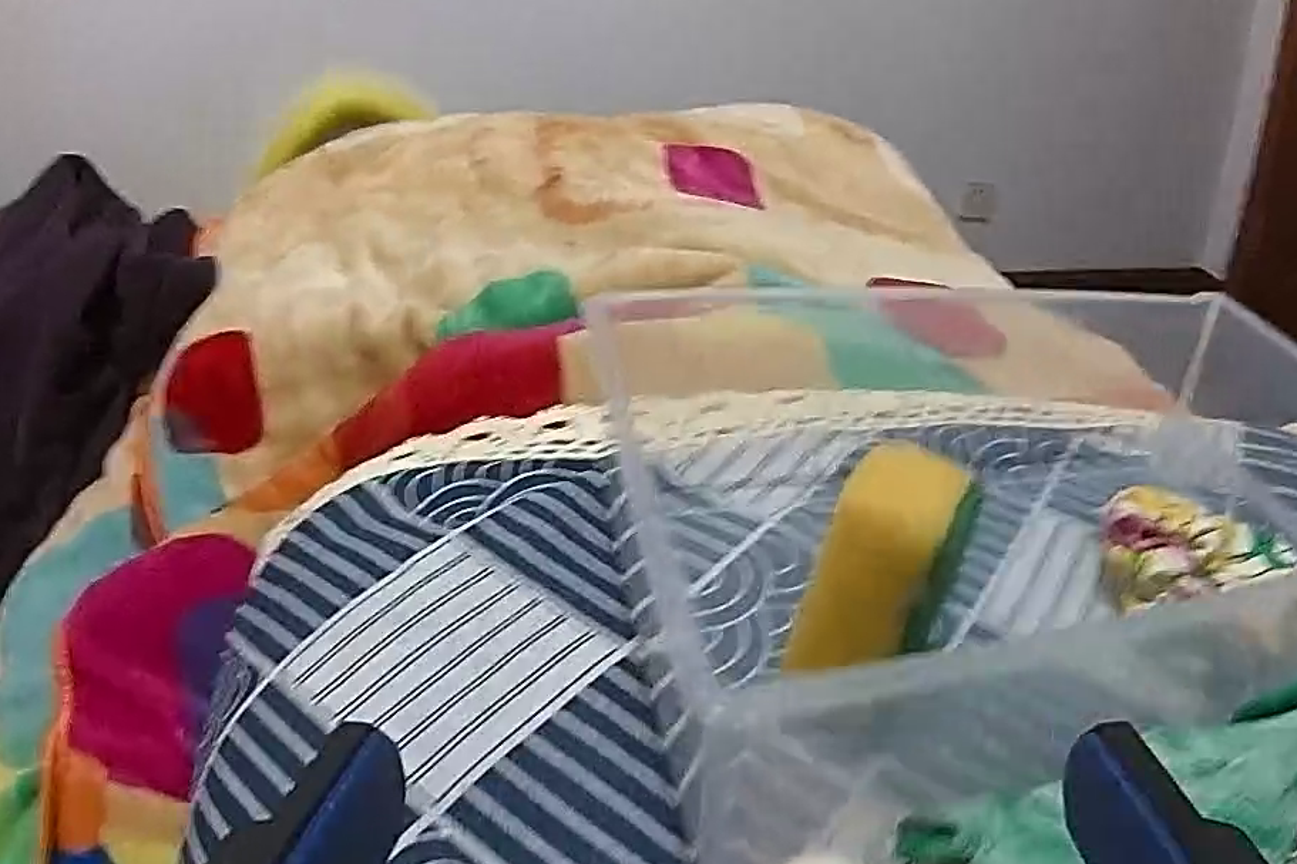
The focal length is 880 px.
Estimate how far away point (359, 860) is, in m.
0.089
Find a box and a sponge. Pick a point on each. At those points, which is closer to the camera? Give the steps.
Box: pixel (746, 404), depth: about 33.5 cm
Sponge: pixel (904, 514), depth: about 18.8 cm
Depths: 18.8 < 33.5
Answer: sponge
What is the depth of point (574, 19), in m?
1.322
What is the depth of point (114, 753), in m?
0.331
